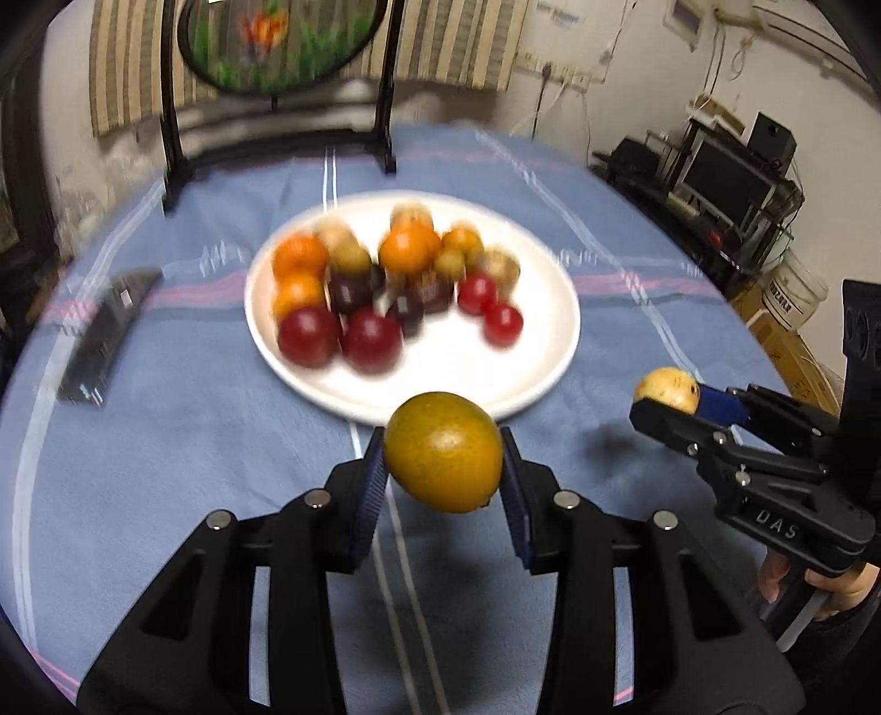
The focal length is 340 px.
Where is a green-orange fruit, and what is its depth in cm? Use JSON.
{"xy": [444, 452], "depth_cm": 9.2}
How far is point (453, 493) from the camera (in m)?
0.09
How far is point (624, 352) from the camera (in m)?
0.27
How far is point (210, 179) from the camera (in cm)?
39.2
